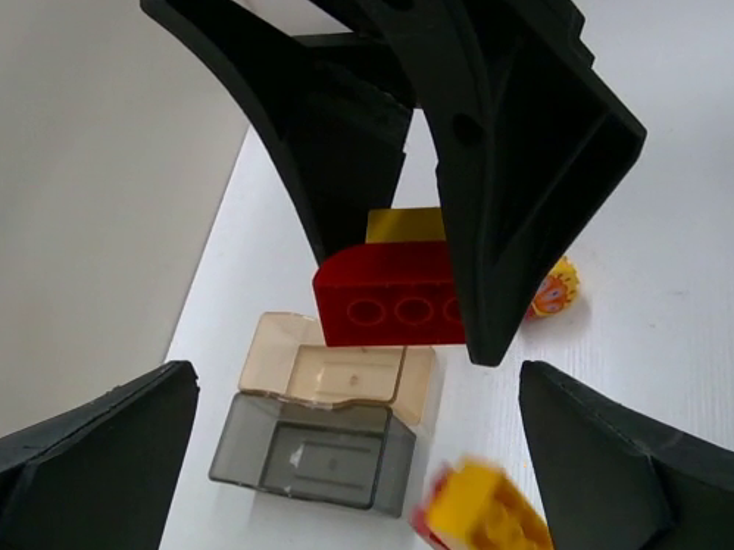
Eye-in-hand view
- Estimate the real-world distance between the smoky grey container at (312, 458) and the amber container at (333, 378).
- Around 3.1 in
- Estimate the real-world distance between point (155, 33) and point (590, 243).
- Around 22.1 in
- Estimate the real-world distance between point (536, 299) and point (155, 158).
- Around 18.8 in
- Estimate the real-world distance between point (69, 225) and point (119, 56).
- Around 8.2 in
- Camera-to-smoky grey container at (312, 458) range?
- Around 20.5 in
